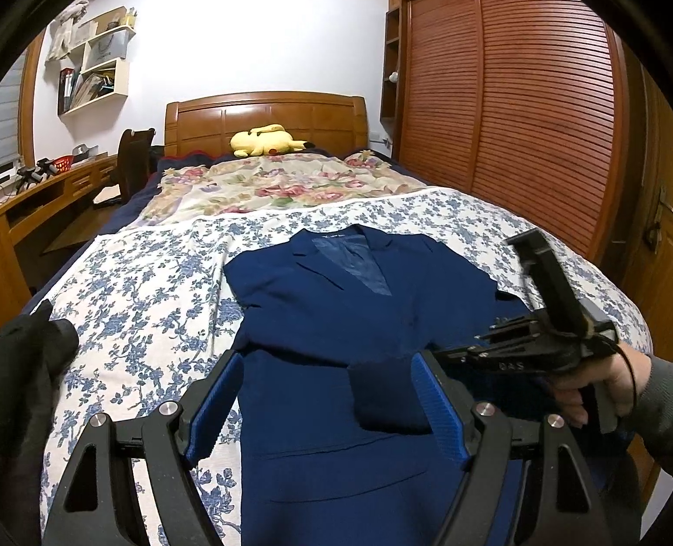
Find the depth of point (317,513). -> Point (317,513) sits about 13.0 cm away.
Could you tell me how far apart point (172,130) and point (378,186) really are? -> Close to 137.4 cm.
What is the distance between the camera and point (378,186)? -> Point (378,186) sits about 104.4 cm away.
What's the z-distance of point (280,459) from the camera? -> Roughly 16.9 cm.
Q: distance between point (246,170) and point (317,513)? -> Looks like 140.1 cm.
Work out whether point (154,245) or point (246,170) is the more distant one. -> Point (246,170).
